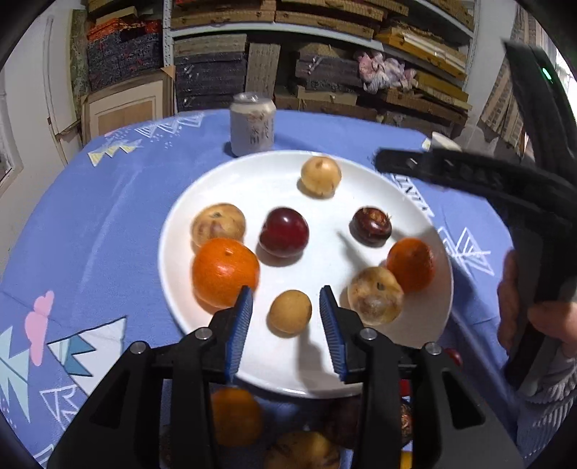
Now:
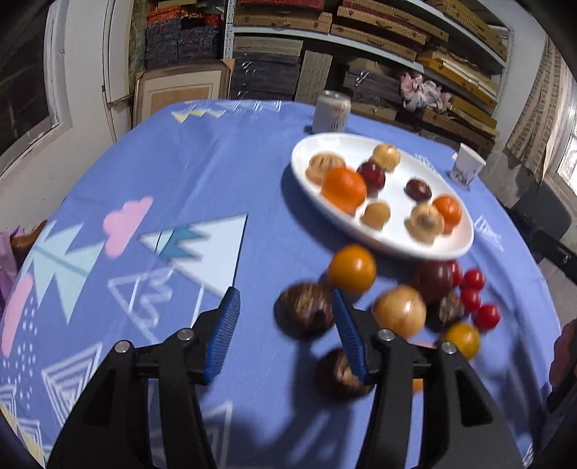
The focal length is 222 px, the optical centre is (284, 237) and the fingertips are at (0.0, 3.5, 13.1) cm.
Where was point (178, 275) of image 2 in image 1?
[79, 391]
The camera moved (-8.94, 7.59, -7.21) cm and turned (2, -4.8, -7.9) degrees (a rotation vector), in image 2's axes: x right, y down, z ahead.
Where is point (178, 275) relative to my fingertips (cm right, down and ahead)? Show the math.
Same point in image 1: (79, 391)
Lens distortion: too large to triangulate
Depth ~ 16.5 cm
Right of the camera ~ -8.7 cm
Down from the camera ~ 3.1 cm
Offset = (right, down, depth) - fingertips = (-8.7, 3.1, 16.5) - (0.0, 3.5, 13.1) = (-8.7, -0.4, 3.4) cm
Would closing now pinch that exact spot? no
